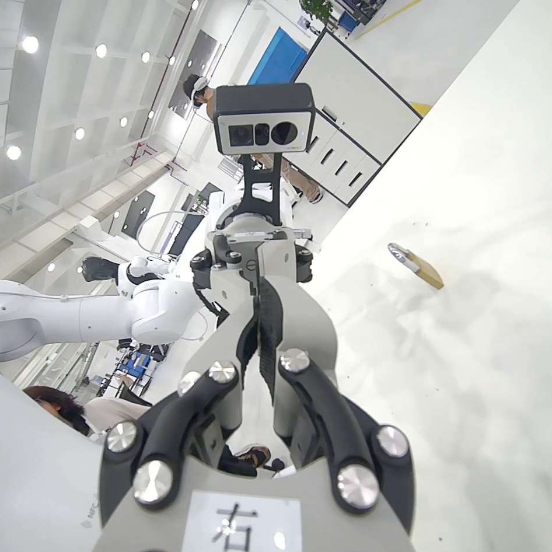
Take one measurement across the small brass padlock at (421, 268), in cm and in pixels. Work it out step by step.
Actual span ≈ 6.9 cm
Edges: (389, 243), (443, 285)
Apparent span = √((443 − 389)² + (285 − 243)²) = 68 px
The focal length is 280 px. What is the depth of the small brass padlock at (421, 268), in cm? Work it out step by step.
Depth = focal length × actual span ÷ apparent span = 280 × 6.9 ÷ 68 = 28.4 cm
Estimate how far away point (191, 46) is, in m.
5.42
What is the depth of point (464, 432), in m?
0.20
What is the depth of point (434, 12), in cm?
245.0
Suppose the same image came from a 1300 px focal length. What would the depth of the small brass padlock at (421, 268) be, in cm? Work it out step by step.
Depth = focal length × actual span ÷ apparent span = 1300 × 6.9 ÷ 68 = 131.9 cm
